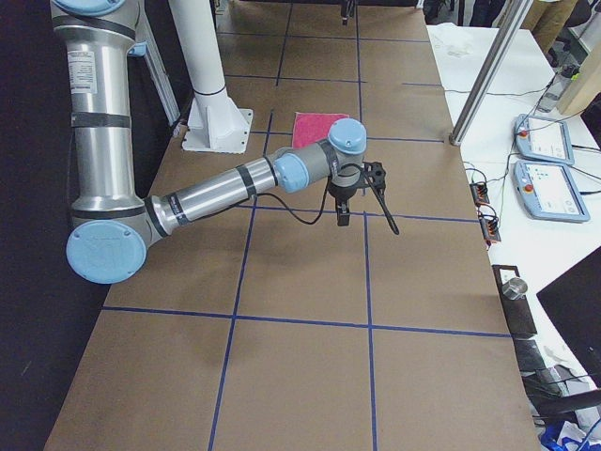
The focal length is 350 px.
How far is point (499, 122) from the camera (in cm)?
168.1
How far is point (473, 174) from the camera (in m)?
1.481
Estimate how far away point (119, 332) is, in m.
0.996
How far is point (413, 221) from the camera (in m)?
1.222
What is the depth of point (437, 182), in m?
1.321
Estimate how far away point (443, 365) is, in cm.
94.3
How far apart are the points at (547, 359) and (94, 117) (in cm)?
129.5
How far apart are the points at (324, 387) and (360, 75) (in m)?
1.430
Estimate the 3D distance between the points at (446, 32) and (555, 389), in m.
2.042
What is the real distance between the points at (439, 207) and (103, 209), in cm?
107.3
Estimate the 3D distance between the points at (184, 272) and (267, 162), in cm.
52.3
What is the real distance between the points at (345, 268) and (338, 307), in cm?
13.5
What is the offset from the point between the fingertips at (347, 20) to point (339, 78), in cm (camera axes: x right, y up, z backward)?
-2.3, -21.1, -13.1
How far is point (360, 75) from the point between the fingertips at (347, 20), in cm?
25.3
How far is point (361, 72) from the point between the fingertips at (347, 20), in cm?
25.3
